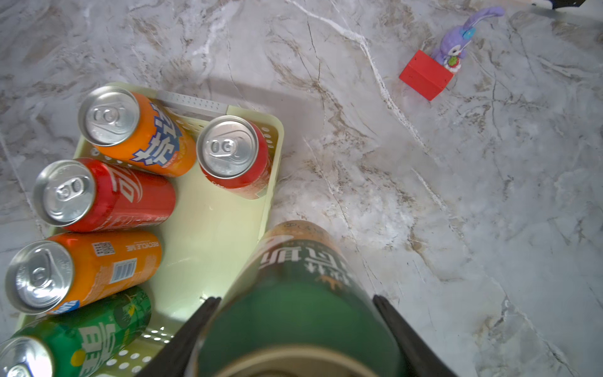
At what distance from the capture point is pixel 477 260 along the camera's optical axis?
28.4 centimetres

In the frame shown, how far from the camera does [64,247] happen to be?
0.578 ft

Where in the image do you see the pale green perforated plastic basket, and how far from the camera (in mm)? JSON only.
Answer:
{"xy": [212, 221], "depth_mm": 291}

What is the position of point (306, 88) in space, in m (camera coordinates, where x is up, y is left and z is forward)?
(0.139, -0.014, 0.317)

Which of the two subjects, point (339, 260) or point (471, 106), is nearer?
point (339, 260)

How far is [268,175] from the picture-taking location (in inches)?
8.82

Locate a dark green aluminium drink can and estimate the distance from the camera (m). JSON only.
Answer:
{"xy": [293, 310], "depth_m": 0.059}

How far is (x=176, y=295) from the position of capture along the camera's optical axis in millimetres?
280

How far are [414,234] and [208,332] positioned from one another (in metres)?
0.294

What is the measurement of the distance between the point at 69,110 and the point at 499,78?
0.646 m

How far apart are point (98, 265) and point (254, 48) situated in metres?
0.319

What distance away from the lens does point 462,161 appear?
302 mm

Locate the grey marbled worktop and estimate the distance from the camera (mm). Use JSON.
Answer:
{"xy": [456, 195], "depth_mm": 296}

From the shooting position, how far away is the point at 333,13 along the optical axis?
33.3cm

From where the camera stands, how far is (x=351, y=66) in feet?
1.055

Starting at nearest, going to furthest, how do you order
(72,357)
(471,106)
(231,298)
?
(231,298) → (72,357) → (471,106)

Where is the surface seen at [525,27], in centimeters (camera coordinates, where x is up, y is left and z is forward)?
(23.1, -35.5, 32.8)

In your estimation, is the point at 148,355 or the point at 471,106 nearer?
the point at 148,355

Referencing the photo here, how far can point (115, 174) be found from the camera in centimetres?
20.0

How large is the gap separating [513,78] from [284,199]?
383mm
